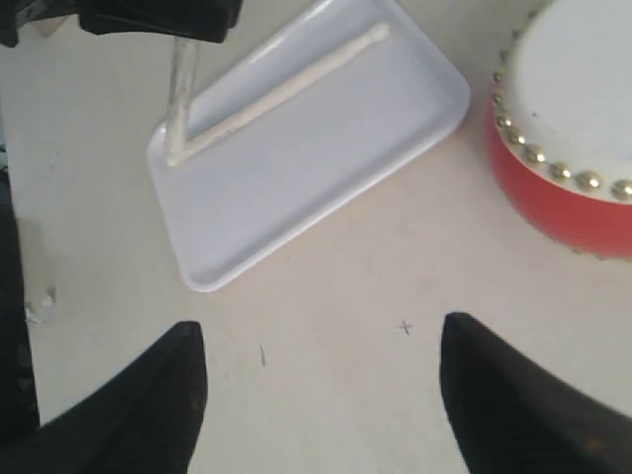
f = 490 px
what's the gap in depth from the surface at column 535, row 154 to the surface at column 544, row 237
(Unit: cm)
8.1 centimetres
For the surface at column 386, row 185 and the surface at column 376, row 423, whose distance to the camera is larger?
the surface at column 386, row 185
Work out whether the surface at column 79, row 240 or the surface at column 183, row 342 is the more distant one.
the surface at column 79, row 240
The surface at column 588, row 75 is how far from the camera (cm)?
20.2 centimetres
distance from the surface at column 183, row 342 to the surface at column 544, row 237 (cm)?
24.6 centimetres
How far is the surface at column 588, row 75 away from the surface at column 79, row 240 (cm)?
45.0 centimetres
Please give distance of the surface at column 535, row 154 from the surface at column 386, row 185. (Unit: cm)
14.7 centimetres
